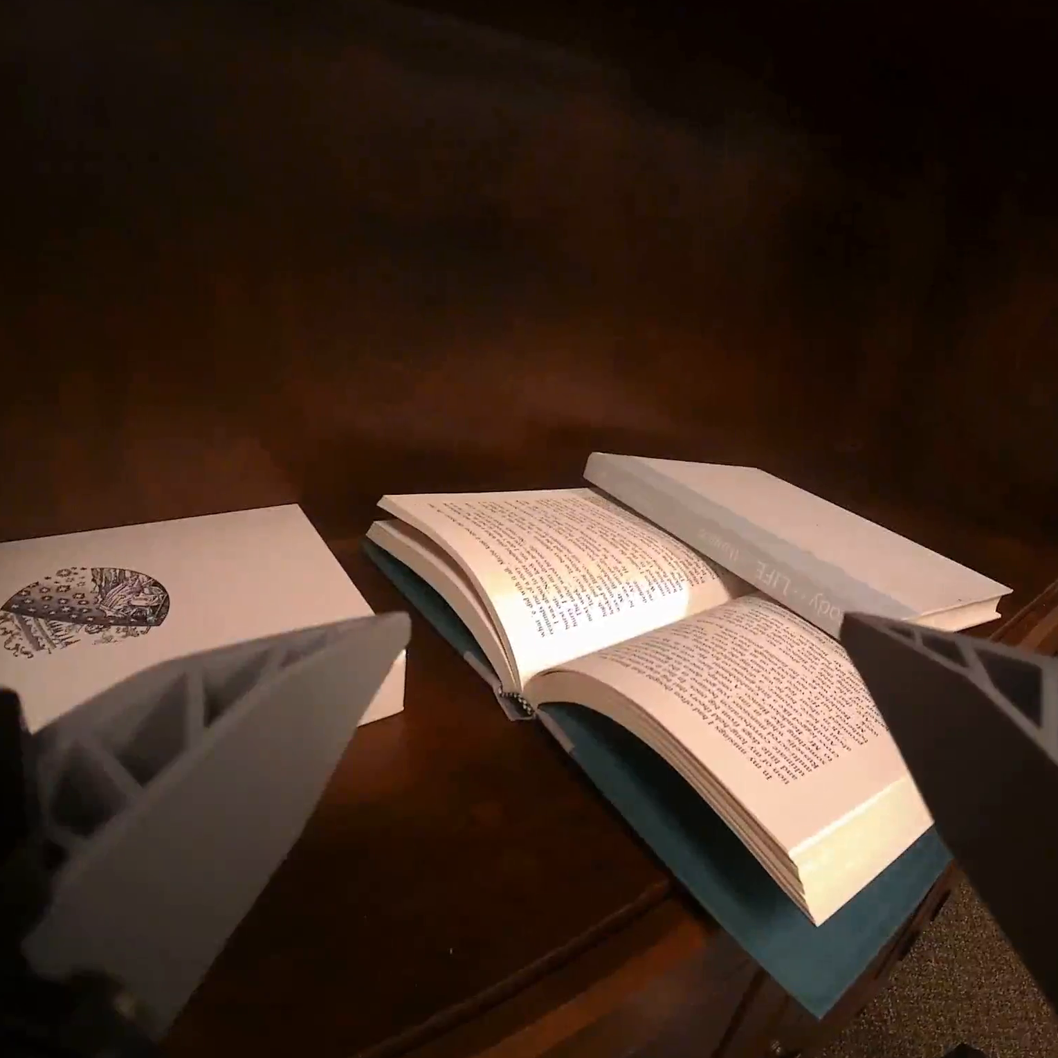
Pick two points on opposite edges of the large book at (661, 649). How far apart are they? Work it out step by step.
Physical size ≈ 28.1 cm
Opposite edges: (454, 494), (916, 839)
Size in the image = √((916 - 454)² + (839 - 494)²) = 577 px
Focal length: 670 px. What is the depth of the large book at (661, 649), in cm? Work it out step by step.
Distance from the camera = focal length · physical size / size in the image = 670 · 28.1 / 577 = 32.6 cm
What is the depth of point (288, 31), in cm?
29.5
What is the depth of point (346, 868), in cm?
21.2
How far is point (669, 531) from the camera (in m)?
0.413
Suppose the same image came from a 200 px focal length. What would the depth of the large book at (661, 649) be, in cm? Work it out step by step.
Distance from the camera = focal length · physical size / size in the image = 200 · 28.1 / 577 = 9.7 cm
